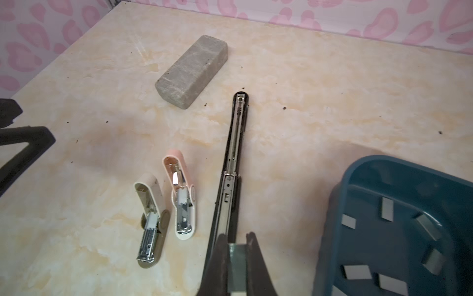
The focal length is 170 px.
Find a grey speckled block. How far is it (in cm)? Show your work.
Pixel: (181, 83)
Edge pixels: (179, 58), (208, 82)
Span in the image = √((208 - 179)² + (82 - 58)²) = 38 px
Physical span ≈ 7.1 cm
Distance = focal length × physical span / span in the image = 170 × 7.1 / 38 = 31.8 cm
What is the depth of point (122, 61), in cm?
39.4
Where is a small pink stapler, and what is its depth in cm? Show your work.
Pixel: (183, 195)
Edge pixels: (174, 149), (190, 237)
Span in the image = √((190 - 174)² + (237 - 149)²) = 89 px
Physical span ≈ 11.1 cm
Distance = focal length × physical span / span in the image = 170 × 11.1 / 89 = 21.2 cm
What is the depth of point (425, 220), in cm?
20.7
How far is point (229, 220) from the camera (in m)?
0.204
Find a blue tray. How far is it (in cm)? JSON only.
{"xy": [388, 246], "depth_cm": 20.2}
